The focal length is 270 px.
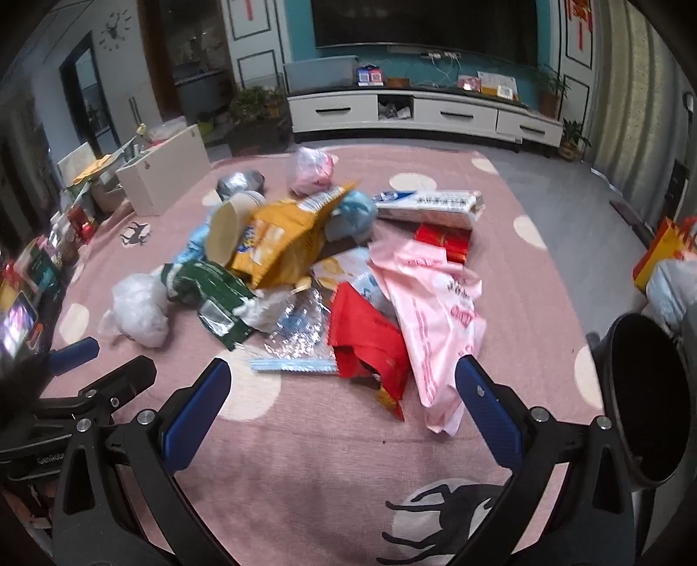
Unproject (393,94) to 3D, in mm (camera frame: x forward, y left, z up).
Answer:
(1396, -308, 1214)

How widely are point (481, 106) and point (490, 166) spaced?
4.816ft

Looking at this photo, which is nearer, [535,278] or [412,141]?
[535,278]

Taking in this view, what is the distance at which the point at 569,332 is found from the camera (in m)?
0.19

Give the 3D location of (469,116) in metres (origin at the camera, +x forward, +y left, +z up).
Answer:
(1.407, -0.830, 1.122)

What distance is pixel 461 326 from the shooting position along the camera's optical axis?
0.15m

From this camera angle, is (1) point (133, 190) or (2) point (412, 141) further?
(2) point (412, 141)

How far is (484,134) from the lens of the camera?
1.48 metres

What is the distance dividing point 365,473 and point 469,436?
7.6cm

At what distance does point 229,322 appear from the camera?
0.21m

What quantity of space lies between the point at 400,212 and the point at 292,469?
0.865ft

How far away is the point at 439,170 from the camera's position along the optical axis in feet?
1.34

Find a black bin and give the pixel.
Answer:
(645,397)

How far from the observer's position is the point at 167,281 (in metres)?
0.23

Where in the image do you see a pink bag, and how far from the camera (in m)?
(436, 322), 0.156 m

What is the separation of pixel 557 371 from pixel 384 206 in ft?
0.81

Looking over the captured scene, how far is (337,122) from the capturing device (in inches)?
62.50

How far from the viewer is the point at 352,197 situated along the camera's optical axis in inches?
10.11

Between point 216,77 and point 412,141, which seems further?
point 216,77
